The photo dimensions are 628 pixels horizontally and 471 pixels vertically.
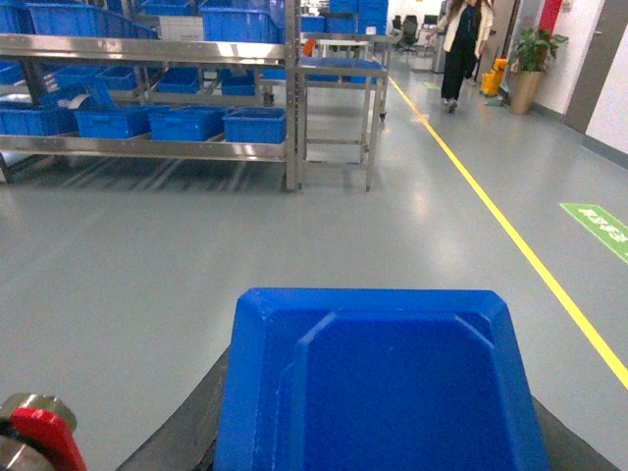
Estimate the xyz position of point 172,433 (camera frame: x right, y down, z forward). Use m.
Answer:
(-0.023, 0.029, 0.061)

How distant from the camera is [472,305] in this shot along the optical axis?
6.6 centimetres

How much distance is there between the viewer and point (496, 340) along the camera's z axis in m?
0.063

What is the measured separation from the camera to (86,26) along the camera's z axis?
81.79 inches

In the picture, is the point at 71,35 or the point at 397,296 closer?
the point at 397,296

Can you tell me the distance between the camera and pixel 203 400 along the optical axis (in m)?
0.066

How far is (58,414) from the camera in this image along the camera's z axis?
13.69 inches

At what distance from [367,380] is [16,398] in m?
0.423

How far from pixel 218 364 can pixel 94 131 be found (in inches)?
111.67

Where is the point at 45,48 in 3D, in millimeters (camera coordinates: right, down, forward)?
(-1469, -1055, 2101)

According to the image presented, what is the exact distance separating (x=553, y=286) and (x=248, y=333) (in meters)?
2.131

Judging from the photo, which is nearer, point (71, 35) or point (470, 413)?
point (470, 413)

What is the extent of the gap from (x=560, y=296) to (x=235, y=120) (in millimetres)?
1960

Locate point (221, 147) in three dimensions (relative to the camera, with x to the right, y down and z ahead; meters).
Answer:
(-0.610, -0.598, 2.401)

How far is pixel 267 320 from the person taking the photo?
0.062 meters

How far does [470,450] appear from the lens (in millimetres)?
59

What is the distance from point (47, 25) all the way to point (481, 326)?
275.1cm

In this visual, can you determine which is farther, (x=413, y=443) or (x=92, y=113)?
(x=92, y=113)

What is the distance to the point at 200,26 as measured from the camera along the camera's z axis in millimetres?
2644

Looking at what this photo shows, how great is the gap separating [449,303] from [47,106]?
10.991 ft

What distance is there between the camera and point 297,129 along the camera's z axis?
2590 millimetres
